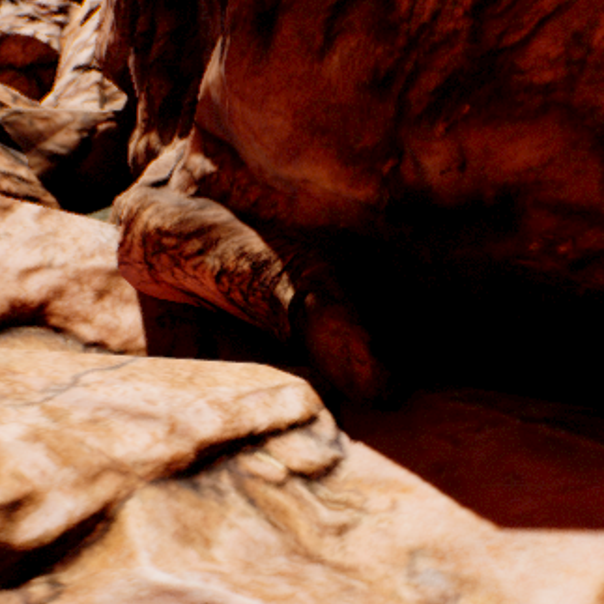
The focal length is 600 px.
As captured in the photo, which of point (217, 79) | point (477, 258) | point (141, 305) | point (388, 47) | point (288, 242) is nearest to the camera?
point (388, 47)

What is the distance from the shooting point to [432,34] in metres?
6.58

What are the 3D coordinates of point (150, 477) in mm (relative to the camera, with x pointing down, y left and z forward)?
(2004, 1679, 6710)

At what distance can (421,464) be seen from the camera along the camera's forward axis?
6.70 meters

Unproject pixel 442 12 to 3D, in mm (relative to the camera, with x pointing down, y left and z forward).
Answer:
(-2937, -1478, 6453)

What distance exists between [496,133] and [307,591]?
5.02 meters

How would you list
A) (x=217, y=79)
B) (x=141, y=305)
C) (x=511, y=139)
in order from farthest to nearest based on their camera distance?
(x=141, y=305)
(x=217, y=79)
(x=511, y=139)

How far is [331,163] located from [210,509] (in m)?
4.65

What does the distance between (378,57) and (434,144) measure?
3.96 ft

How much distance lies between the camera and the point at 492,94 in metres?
6.25

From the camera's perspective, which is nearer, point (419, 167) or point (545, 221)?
point (545, 221)

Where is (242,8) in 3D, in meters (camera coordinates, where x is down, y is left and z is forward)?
(-3.73, 0.72, 8.35)

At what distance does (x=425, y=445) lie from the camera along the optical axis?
695cm

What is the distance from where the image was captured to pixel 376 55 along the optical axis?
719 centimetres

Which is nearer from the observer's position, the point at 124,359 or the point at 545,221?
the point at 545,221

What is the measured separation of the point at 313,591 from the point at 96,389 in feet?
14.4

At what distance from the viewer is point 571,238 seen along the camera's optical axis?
6453 mm

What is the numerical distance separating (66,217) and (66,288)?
2.08m

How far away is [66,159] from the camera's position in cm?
2202

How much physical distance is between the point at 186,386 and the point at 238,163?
12.8ft

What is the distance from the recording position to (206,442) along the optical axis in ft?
23.9

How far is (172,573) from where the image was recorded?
5823 mm

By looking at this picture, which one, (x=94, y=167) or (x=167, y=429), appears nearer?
(x=167, y=429)
